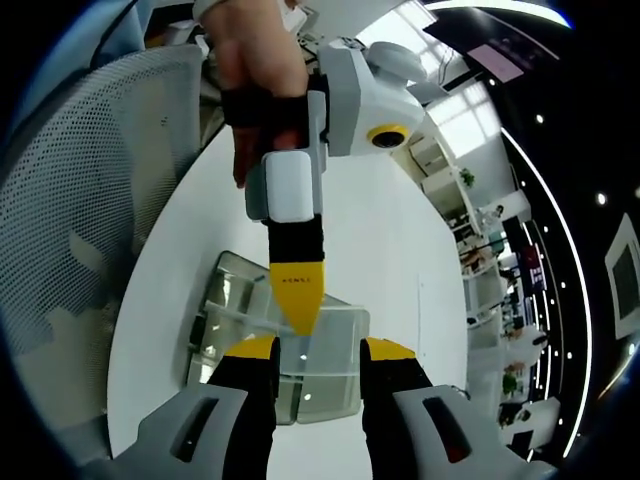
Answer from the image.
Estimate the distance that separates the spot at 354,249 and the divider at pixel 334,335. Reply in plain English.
Close to 6.9 inches.
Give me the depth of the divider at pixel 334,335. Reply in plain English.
About 10.3 inches from the camera.
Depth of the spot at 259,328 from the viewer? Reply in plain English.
Roughly 8.9 inches from the viewpoint.
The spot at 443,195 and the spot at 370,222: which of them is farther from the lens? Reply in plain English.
The spot at 443,195, I'd say.
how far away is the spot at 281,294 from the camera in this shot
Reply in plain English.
I'd estimate 4.1 inches.
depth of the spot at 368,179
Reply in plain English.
That's 21.0 inches.
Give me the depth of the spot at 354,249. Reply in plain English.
15.4 inches.
